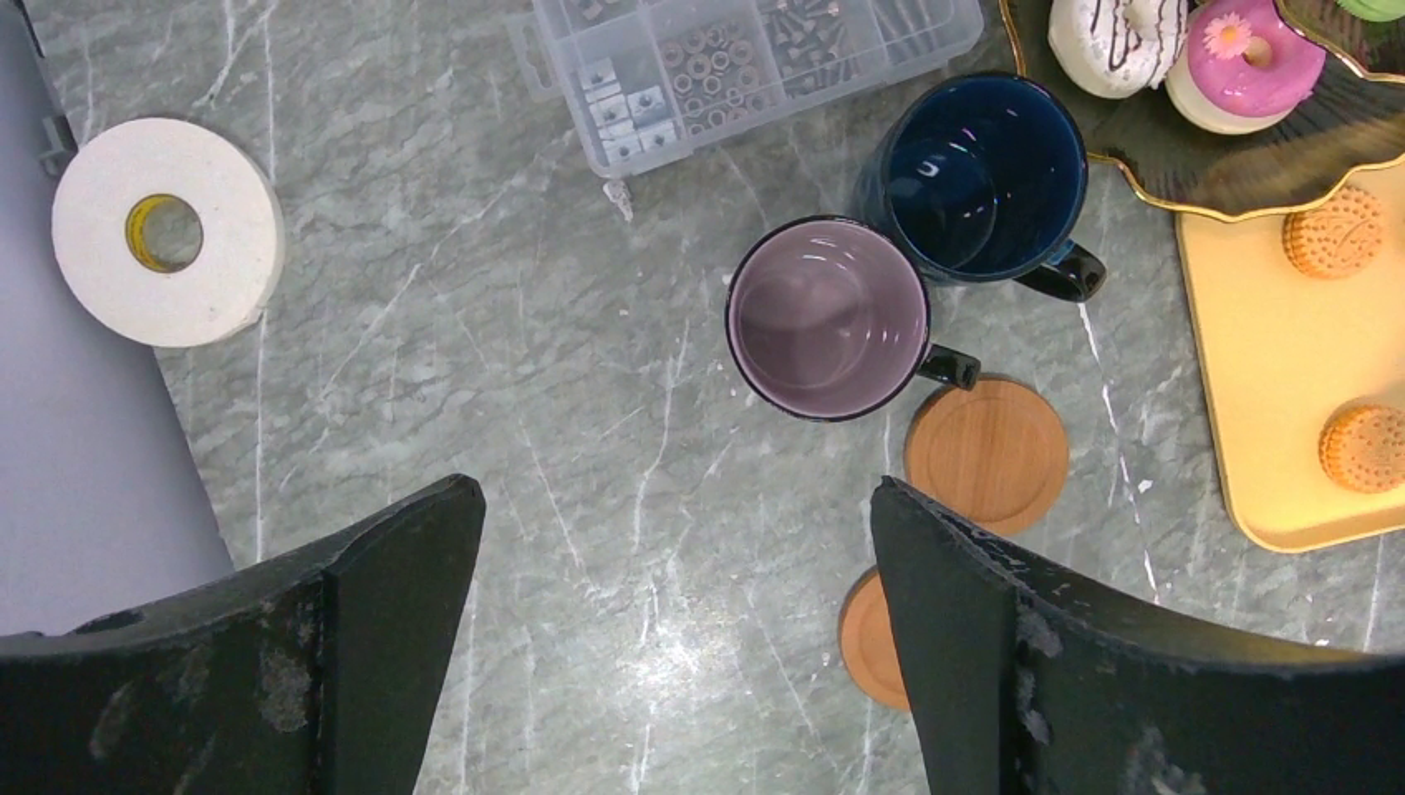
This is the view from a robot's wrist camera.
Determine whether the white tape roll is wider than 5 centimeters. yes
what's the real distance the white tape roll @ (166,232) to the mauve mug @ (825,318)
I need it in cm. Estimated: 36.4 centimeters.
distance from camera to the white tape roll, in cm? Maybe 38.8 centimeters.
